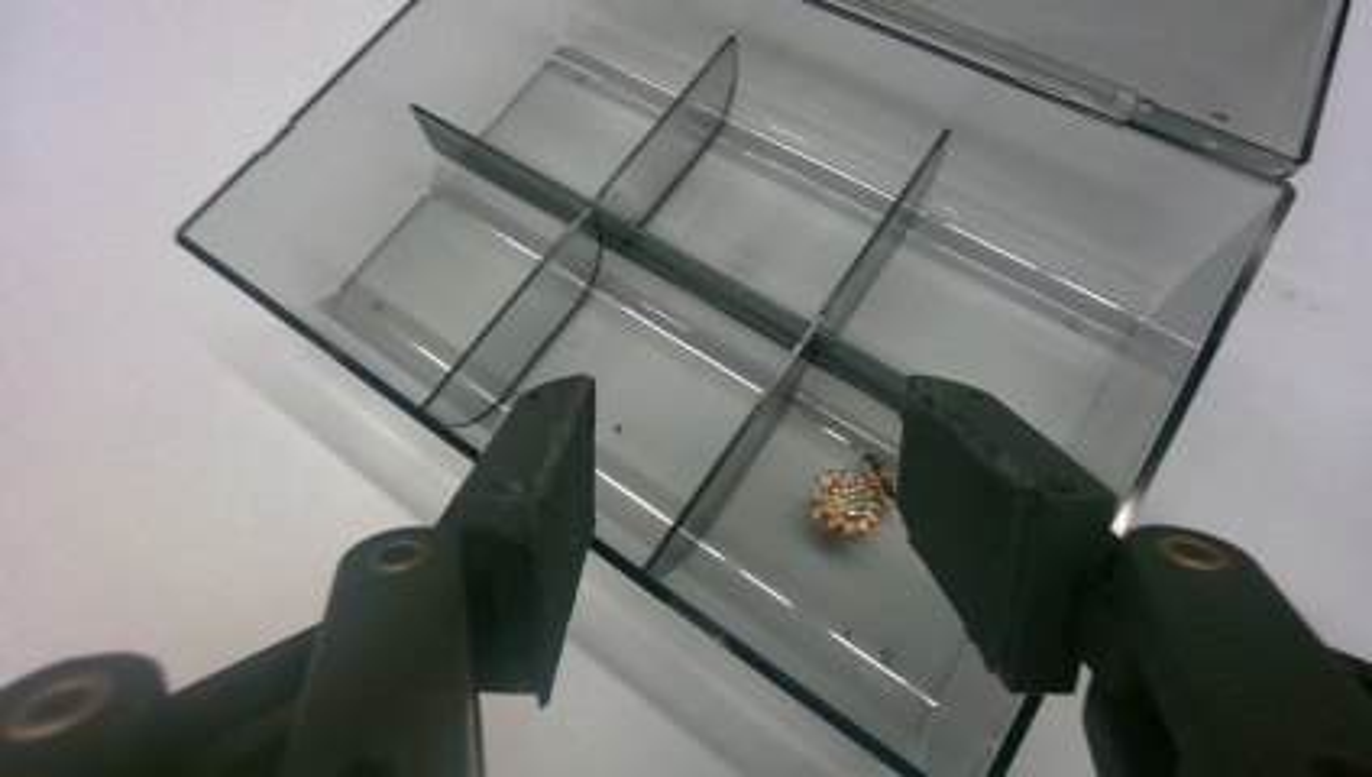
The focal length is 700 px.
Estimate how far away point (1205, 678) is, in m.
0.051
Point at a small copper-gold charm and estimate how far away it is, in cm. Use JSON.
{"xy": [849, 496], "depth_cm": 14.8}
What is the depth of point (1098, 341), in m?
0.160
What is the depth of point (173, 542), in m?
0.171
